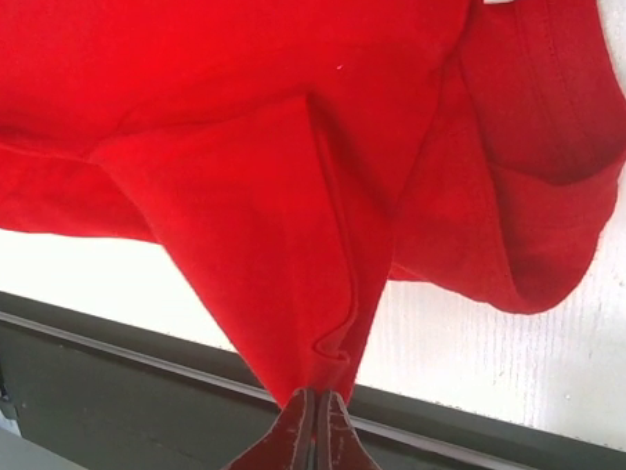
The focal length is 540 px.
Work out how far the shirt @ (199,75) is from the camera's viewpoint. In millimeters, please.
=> 287
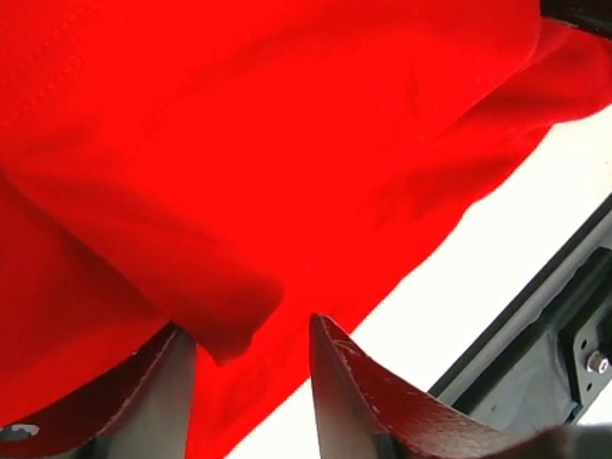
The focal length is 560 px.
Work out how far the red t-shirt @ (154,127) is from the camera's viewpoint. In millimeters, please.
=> 131
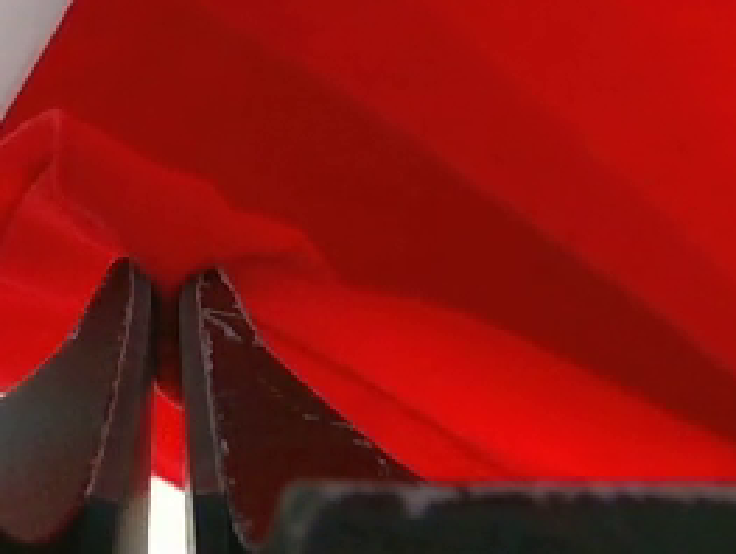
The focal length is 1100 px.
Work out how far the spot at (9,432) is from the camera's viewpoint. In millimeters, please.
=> 84
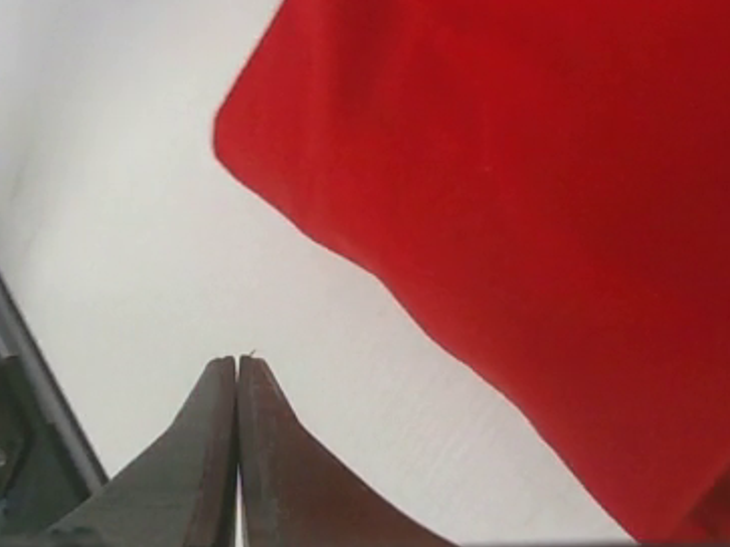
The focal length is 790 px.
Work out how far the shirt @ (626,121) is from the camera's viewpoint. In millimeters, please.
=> 240
